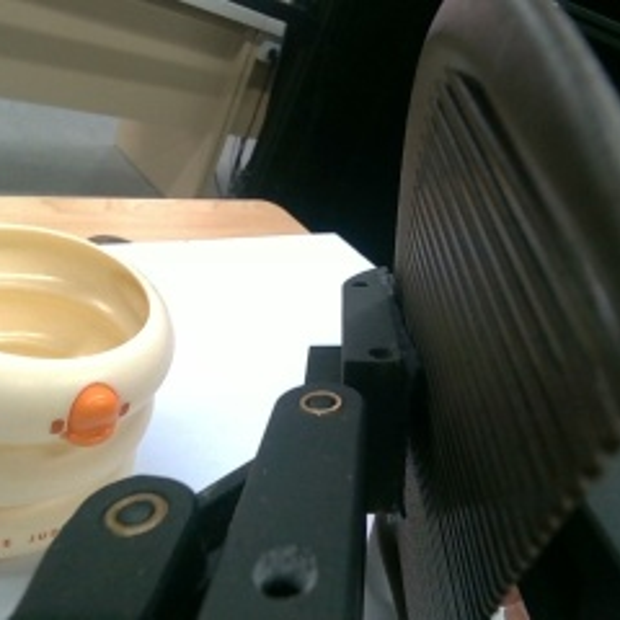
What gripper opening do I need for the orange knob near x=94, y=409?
My estimate is 1.5 centimeters.

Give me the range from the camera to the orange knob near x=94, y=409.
I'd say 17.9 centimeters.

